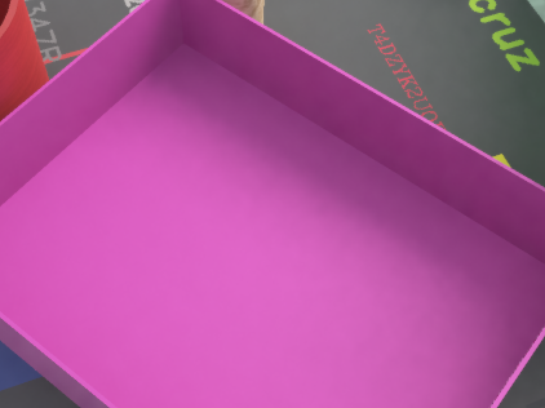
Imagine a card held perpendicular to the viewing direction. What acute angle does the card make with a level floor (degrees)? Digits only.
33
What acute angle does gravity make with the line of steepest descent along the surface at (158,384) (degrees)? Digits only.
90
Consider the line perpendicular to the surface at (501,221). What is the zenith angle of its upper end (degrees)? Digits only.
90
